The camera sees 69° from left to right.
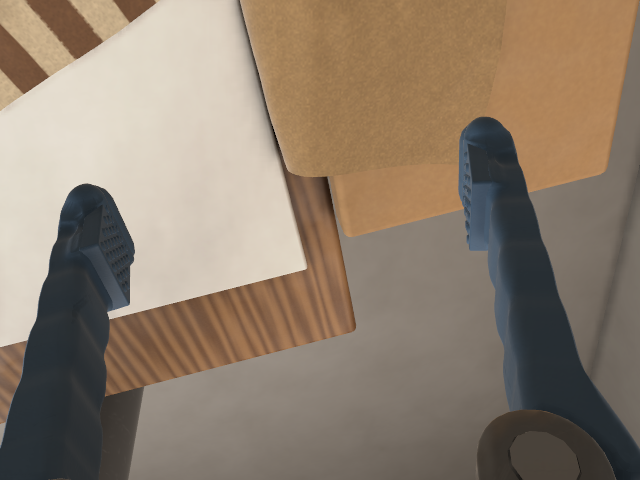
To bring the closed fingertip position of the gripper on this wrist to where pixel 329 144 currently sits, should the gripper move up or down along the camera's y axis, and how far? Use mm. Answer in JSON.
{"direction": "up", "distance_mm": 58}

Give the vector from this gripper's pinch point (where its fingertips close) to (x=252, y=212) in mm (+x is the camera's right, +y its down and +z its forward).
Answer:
(-52, -7, 269)

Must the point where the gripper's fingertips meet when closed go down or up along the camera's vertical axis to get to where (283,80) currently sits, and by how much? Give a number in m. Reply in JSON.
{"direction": "up", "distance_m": 0.100}

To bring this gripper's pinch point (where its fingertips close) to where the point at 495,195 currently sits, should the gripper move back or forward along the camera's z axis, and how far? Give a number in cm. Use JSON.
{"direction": "back", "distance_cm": 4.3}

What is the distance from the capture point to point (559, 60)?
14.70 inches

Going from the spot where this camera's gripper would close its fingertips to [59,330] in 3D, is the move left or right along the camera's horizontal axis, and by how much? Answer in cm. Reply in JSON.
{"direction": "left", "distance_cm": 5.0}

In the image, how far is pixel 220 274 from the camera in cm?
47.7

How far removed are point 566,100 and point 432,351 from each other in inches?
58.03

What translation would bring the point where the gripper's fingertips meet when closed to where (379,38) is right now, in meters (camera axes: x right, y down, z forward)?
(0.055, -0.127, 0.165)

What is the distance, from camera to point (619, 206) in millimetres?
1515

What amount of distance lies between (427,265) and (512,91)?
1.17 m

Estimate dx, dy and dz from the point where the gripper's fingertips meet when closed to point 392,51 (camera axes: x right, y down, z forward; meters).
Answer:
(0.065, -0.120, 0.171)

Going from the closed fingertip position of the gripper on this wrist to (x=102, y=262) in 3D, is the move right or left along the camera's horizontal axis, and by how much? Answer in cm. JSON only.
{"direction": "left", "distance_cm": 5.4}

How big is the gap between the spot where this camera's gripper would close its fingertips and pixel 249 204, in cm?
26.9

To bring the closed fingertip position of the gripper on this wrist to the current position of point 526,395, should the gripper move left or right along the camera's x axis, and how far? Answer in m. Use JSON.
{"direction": "right", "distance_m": 0.047}

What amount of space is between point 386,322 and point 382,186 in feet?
4.17

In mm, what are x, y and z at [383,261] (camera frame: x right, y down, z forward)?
(200, 68, 1473)

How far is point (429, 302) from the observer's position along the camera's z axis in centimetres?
160.7

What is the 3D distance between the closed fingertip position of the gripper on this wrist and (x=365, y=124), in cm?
21.7

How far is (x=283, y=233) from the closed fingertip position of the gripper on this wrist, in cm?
28.9
